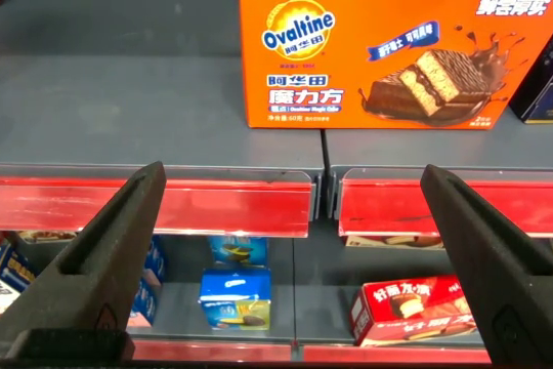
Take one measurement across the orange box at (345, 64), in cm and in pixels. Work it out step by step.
Real size ≈ 16.9 cm
Opposite edges: (244, 64), (532, 64)
Apparent size = 532 - 244 = 288 px
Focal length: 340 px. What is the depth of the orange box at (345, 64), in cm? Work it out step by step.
Depth = focal length · real size / apparent size = 340 · 16.9 / 288 = 20.0 cm
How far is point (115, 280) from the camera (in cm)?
8.1
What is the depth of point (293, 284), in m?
0.594
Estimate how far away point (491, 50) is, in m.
0.190
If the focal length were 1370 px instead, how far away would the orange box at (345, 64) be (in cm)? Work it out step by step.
Depth = focal length · real size / apparent size = 1370 · 16.9 / 288 = 80.4 cm
